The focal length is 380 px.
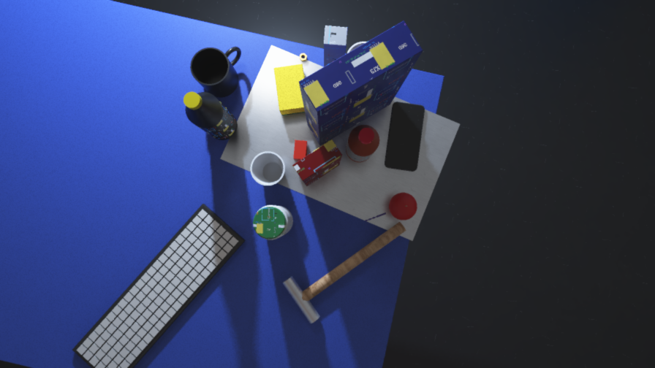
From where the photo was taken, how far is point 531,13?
1.857m

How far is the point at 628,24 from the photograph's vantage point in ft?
6.087

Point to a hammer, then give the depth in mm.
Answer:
(338, 273), 843 mm

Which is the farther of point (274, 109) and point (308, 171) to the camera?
point (274, 109)

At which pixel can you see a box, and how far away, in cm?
(358, 82), 58.9 cm

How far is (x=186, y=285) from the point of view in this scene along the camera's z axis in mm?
849

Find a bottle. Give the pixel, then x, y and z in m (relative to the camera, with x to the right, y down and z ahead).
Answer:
(210, 115), at (-0.227, -0.134, 0.728)

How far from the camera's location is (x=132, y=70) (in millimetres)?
900

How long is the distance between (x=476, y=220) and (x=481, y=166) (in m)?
0.260

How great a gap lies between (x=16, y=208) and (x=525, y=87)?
6.602 feet

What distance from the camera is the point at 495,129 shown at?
5.951 ft

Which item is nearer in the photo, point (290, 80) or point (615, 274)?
point (290, 80)

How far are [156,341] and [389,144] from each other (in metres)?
0.693

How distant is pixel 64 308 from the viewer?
0.860 metres

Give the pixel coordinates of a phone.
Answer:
[404, 136]

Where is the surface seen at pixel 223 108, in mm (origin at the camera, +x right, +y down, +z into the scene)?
(-214, -155, 771)

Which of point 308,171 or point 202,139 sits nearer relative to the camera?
point 308,171

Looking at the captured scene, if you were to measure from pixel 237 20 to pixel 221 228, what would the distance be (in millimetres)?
1354

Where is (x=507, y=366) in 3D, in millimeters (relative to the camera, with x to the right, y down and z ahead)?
(832, 842, 1734)

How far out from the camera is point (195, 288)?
84.8cm

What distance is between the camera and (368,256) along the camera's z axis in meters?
0.850
